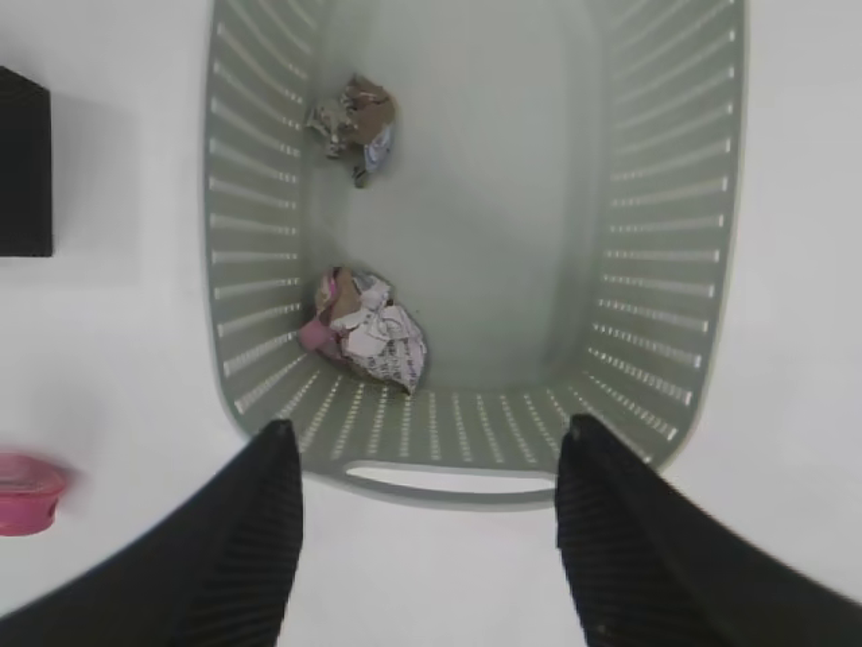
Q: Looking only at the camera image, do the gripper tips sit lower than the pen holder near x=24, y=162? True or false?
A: True.
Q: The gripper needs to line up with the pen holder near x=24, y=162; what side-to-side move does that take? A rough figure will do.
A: Probably 15 cm left.
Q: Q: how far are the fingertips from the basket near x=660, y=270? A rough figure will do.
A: It measures 14 cm.
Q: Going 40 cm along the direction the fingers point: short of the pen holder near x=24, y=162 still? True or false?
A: False
